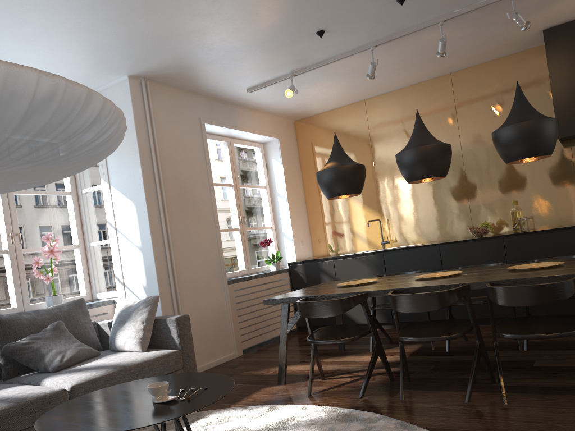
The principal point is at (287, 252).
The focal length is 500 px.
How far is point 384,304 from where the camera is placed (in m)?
4.76

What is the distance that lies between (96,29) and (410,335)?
9.96 feet

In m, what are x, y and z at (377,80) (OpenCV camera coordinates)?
(1.01, -1.94, 5.58)

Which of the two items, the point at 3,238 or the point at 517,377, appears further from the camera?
the point at 3,238

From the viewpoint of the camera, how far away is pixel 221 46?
13.5ft

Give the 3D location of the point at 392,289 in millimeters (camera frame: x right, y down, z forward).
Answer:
(708, 250, 3355)

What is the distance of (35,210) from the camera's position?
48773 millimetres

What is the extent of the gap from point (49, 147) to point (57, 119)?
0.16 metres

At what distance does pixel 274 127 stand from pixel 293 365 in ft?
10.7

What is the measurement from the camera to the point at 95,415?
2.05 meters

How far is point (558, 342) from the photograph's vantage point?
3.97 meters

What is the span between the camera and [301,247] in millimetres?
6614

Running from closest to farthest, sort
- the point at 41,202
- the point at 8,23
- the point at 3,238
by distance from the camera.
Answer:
the point at 8,23, the point at 3,238, the point at 41,202

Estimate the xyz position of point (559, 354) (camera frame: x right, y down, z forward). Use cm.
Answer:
(199, 75, 362)

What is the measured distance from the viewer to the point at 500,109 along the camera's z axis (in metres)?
5.44

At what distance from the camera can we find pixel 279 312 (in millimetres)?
5987

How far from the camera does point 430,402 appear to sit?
3.01 meters

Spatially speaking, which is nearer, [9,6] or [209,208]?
[9,6]

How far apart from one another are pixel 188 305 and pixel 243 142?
2.41 metres

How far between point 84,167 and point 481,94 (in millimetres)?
4807

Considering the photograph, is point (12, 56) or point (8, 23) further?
point (12, 56)

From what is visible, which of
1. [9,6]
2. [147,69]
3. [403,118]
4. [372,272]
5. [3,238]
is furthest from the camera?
[3,238]

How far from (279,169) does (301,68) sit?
1765 millimetres
